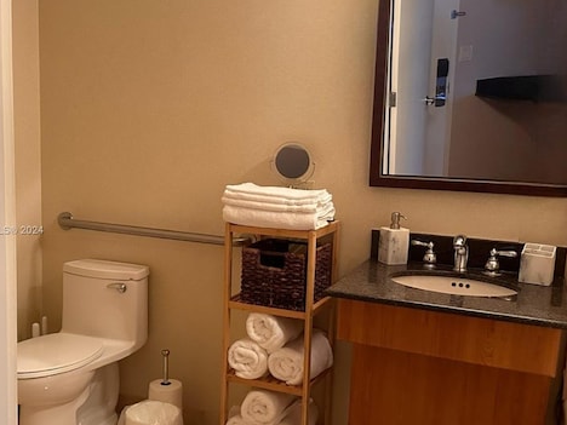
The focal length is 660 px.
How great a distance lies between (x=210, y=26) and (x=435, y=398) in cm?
167

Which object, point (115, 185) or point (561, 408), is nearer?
point (561, 408)

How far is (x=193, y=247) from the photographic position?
2799 millimetres

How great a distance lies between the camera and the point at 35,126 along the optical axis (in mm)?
3025

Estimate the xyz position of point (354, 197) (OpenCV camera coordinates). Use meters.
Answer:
(0.27, -0.06, 2.51)

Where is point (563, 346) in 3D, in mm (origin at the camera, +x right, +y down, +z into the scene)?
(965, 463, 2256)

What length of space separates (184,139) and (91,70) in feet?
1.82

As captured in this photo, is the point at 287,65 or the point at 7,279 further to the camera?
the point at 287,65

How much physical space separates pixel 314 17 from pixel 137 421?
1661mm

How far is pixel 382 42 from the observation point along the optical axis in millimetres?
2390

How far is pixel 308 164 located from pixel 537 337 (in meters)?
1.05

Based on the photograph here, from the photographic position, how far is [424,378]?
7.22 ft

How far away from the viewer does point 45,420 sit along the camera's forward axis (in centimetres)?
250

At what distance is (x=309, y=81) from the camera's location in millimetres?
2532

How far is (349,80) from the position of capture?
247 centimetres

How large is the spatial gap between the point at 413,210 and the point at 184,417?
4.54ft

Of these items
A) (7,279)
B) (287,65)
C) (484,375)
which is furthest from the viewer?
(287,65)

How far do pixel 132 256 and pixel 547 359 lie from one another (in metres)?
1.80

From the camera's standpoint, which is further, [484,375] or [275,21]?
[275,21]

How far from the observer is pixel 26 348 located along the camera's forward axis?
2.61 meters

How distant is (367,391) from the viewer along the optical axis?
228 centimetres

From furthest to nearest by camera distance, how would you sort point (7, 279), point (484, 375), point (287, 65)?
point (287, 65) > point (484, 375) > point (7, 279)

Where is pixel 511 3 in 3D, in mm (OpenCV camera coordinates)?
(762, -699, 2219)
